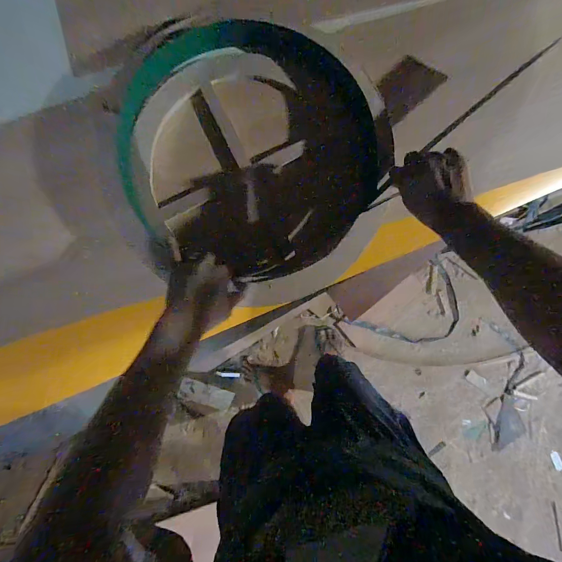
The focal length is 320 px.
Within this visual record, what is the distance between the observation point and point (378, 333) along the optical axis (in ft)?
4.538

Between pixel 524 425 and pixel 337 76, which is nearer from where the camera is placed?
pixel 337 76

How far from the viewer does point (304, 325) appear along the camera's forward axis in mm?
1358

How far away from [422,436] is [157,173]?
4.775ft

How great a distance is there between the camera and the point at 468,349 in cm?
139.1

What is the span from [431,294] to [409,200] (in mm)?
1036

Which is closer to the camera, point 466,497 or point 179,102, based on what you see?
point 179,102

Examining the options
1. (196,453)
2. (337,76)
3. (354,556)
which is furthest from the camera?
(196,453)

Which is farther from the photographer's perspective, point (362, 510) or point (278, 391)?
point (278, 391)

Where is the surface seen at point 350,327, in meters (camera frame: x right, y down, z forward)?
(0.298, 0.201, 1.369)

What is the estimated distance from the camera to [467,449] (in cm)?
139.1

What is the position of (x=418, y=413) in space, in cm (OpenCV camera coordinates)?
(60.1, 58.0, 138.7)

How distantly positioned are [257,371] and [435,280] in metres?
0.863

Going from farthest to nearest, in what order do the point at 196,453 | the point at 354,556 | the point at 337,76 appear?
1. the point at 196,453
2. the point at 337,76
3. the point at 354,556

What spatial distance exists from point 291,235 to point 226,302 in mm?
194

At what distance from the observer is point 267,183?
0.579 metres

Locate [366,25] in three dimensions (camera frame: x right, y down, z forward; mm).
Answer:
(158, -473, 588)

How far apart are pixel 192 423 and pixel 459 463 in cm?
116.5

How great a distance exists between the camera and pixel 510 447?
1.371 meters

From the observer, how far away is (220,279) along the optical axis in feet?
1.455

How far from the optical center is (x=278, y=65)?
55.6cm

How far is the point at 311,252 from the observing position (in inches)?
22.43

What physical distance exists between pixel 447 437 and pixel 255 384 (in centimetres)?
87.6
